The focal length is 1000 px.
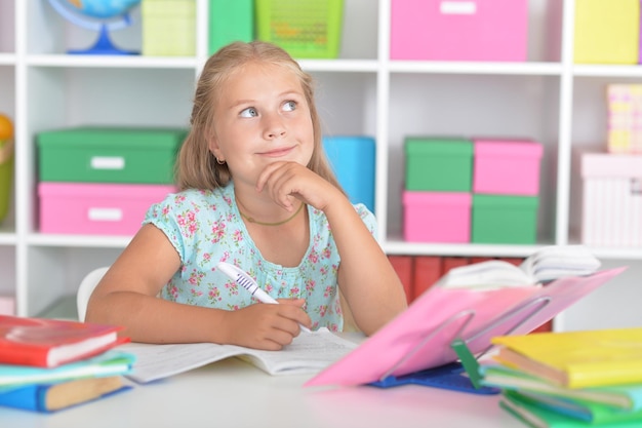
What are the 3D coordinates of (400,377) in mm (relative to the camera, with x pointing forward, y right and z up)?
(1046, 84, -171)

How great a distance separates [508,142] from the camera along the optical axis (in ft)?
8.70

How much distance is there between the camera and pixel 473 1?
8.41 ft

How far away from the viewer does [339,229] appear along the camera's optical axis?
1.45m

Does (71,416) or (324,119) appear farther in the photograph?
(324,119)

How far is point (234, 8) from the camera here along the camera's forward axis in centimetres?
262

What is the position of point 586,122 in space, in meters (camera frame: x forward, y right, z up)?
(2.95, 0.79, 0.27)

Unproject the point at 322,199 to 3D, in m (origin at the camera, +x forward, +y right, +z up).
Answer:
(1.44, 0.00, 0.02)

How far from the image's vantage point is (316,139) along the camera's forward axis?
5.82 feet

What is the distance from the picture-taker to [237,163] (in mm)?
1580

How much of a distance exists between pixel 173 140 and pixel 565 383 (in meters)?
1.90

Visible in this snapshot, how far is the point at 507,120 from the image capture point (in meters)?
2.96

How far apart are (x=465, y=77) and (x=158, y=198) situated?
0.98 metres

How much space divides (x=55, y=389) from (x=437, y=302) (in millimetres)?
364

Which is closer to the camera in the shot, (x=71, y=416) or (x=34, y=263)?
(x=71, y=416)

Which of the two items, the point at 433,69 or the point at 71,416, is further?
the point at 433,69

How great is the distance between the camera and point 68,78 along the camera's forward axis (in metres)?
2.99

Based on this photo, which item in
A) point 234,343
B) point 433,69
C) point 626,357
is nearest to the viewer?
point 626,357

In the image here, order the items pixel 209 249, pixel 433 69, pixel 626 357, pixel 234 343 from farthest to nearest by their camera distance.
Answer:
pixel 433 69 > pixel 209 249 > pixel 234 343 > pixel 626 357

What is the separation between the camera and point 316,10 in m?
2.60

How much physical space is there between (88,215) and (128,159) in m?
0.19

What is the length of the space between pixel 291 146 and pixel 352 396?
25.3 inches

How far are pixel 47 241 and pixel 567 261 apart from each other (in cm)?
193
